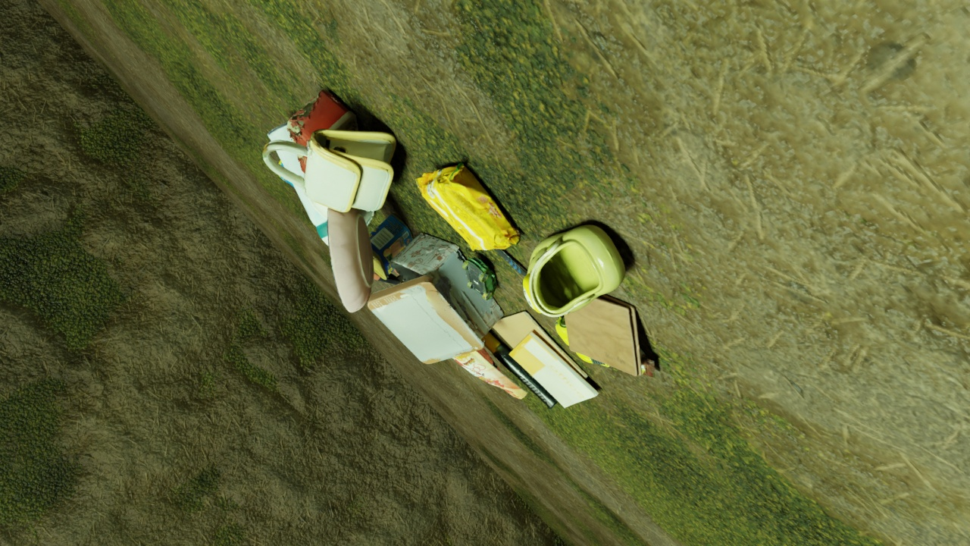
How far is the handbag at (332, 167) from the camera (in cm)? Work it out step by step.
Edges: (267, 165), (393, 171)
True size: about 18.0 cm
Apparent size = sqrt((393 - 267)^2 + (171 - 165)^2) = 126 px
Focal length: about 700 px
Distance from the camera = focal length * true size / apparent size = 700 * 18.0 / 126 = 100.0 cm
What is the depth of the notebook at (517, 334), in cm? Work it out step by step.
Edges: (522, 311), (585, 377)
True size: about 15.7 cm
Apparent size = sqrt((585 - 522)^2 + (377 - 311)^2) = 91 px
Distance from the camera = focal length * true size / apparent size = 700 * 15.7 / 91 = 120.8 cm
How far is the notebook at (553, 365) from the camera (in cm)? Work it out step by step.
Edges: (520, 341), (583, 401)
True size: about 14.9 cm
Apparent size = sqrt((583 - 520)^2 + (401 - 341)^2) = 87 px
Distance from the camera = focal length * true size / apparent size = 700 * 14.9 / 87 = 119.9 cm
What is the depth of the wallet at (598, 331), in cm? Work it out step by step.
Edges: (612, 297), (613, 367)
True size: about 8.6 cm
Apparent size = sqrt((613 - 612)^2 + (367 - 297)^2) = 70 px
Distance from the camera = focal length * true size / apparent size = 700 * 8.6 / 70 = 86.0 cm
